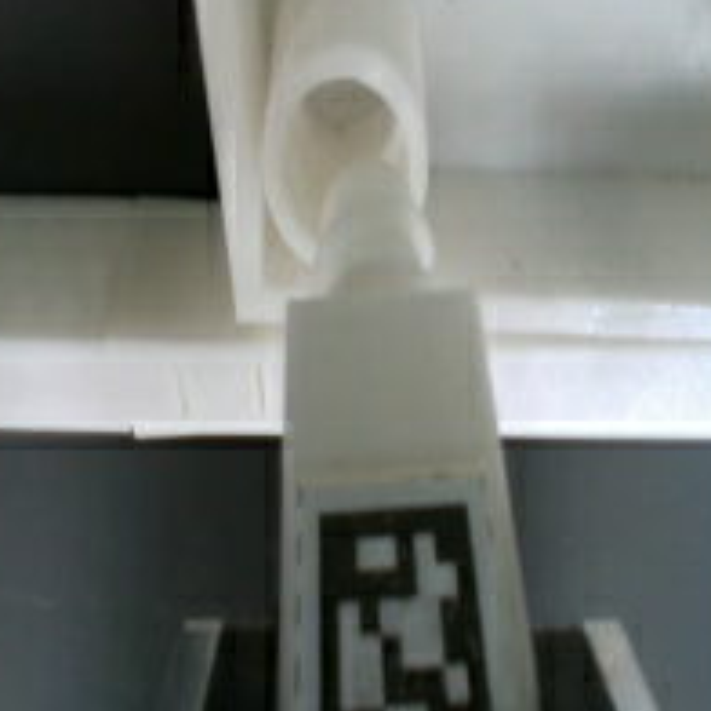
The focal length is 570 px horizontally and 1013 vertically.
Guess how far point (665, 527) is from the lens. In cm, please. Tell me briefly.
Around 22.1 centimetres.

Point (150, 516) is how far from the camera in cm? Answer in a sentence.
The depth is 22.7 centimetres.

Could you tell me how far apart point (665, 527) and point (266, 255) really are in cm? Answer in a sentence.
That's roughly 17.4 centimetres.

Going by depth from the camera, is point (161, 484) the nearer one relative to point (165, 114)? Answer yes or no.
no

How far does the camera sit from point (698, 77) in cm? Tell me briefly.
13.5 centimetres, roughly.

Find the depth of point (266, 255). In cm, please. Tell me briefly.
Somewhere near 12.8 centimetres.

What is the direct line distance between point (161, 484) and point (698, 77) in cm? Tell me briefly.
Around 18.6 centimetres, point to point.

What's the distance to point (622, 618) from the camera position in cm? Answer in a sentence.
Point (622, 618) sits about 25.2 centimetres away.

